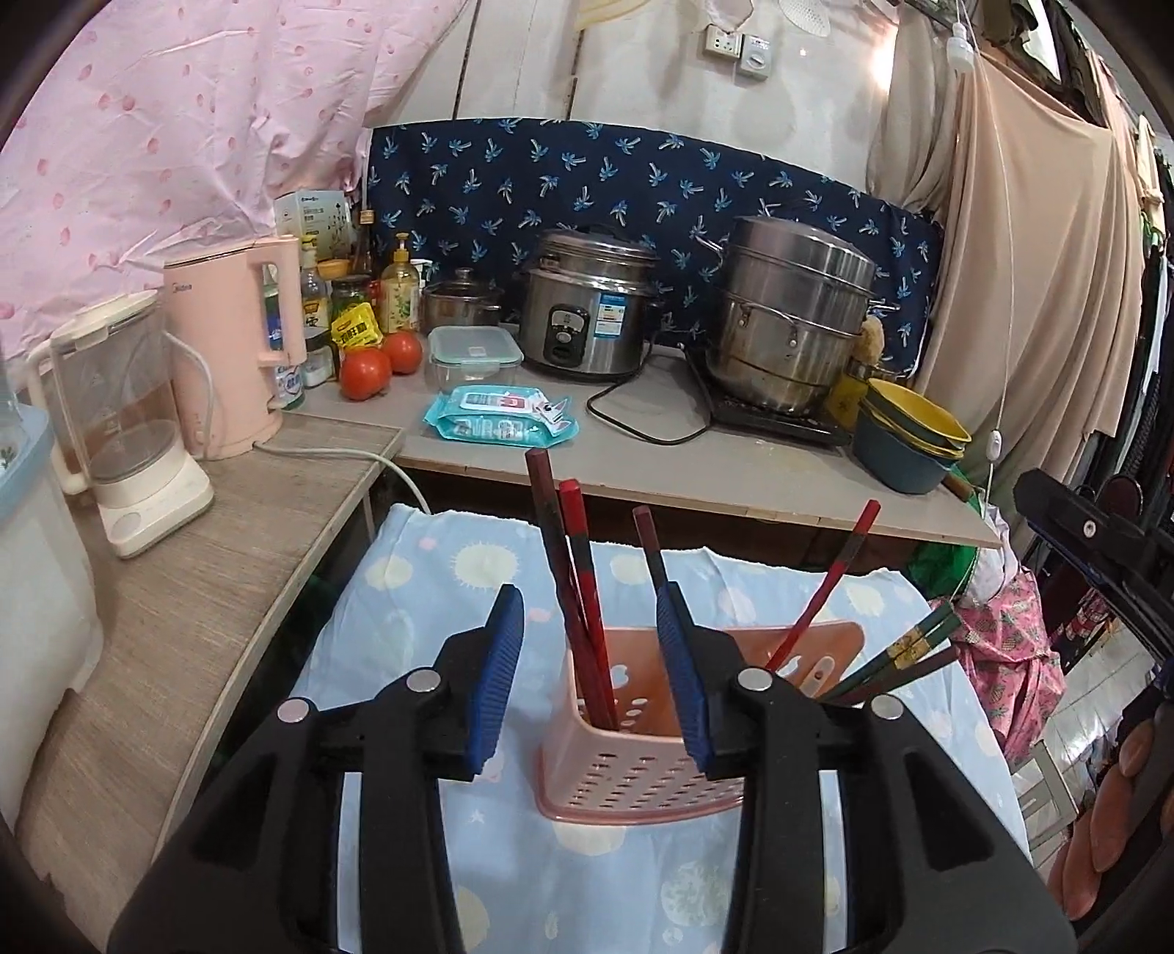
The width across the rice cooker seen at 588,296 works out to 8.3 inches.
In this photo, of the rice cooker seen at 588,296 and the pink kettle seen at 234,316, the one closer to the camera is the pink kettle.
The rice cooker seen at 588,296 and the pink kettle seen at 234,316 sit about 21.1 inches from each other.
